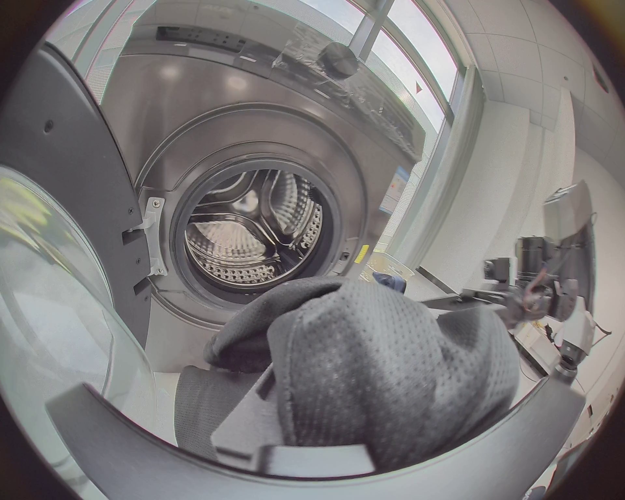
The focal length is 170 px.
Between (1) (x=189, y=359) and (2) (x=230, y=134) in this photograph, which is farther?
(1) (x=189, y=359)

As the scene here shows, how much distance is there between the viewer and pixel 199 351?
1.121 ft

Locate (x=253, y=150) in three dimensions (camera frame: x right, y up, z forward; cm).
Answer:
(-8.1, 13.7, 20.4)

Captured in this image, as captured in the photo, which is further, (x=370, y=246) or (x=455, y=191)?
(x=455, y=191)

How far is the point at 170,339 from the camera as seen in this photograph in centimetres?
28.2

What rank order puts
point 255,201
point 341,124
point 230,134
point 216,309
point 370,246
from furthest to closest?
point 255,201 → point 370,246 → point 216,309 → point 341,124 → point 230,134

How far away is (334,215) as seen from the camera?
1.065ft

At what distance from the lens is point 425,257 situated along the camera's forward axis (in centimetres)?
205.5

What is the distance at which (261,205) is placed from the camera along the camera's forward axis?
528mm

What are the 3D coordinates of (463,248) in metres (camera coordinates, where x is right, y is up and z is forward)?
(1.870, 0.022, 1.646)

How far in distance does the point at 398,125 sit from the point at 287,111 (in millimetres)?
224

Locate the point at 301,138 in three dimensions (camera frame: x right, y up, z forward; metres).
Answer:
(-0.016, 0.167, 0.224)

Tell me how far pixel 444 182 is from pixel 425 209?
1.192 ft

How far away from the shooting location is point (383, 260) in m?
1.048

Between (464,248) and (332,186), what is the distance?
89.81 inches

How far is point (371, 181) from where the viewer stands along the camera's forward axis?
12.39 inches

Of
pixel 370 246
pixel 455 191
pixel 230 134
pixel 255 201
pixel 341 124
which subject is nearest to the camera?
pixel 230 134

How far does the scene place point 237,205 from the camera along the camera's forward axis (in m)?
0.493

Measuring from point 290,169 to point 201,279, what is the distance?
270mm

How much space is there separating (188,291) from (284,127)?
1.037ft

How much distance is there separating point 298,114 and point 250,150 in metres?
0.084

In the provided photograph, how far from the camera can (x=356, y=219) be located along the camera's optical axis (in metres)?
0.361

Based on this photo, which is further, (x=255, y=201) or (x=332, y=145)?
(x=255, y=201)
